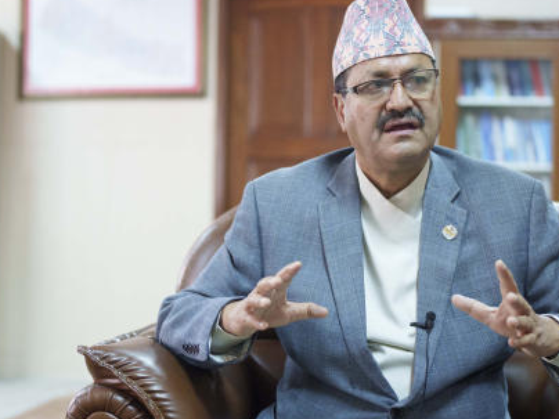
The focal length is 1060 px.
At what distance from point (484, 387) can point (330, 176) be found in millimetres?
480

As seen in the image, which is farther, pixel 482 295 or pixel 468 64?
pixel 468 64

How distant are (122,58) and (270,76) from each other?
0.80m

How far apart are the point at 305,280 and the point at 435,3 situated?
3813 millimetres

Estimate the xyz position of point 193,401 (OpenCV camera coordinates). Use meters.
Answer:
(-0.14, 0.31, 1.74)

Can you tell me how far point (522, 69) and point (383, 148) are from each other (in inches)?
141

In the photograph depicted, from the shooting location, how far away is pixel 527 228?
188cm

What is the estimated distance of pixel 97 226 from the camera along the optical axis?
5.71 meters

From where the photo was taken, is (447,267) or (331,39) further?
(331,39)

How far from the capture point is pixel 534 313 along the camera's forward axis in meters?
1.64

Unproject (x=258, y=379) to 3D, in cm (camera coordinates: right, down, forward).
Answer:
(-4, 34, 214)

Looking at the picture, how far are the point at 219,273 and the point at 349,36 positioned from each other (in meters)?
0.49

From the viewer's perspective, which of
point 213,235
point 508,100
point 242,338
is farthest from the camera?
point 508,100

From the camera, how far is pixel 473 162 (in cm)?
197

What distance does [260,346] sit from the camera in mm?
2183

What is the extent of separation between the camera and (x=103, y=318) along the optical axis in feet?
18.7

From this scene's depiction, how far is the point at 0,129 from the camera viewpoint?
578 cm

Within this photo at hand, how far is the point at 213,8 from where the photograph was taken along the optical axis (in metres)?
5.59

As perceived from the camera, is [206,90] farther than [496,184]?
Yes

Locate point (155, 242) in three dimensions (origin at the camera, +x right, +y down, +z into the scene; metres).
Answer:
(-0.66, 0.18, 5.67)

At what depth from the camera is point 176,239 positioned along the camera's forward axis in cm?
565

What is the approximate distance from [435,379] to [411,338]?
96 millimetres

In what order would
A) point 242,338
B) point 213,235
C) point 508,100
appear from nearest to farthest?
point 242,338, point 213,235, point 508,100
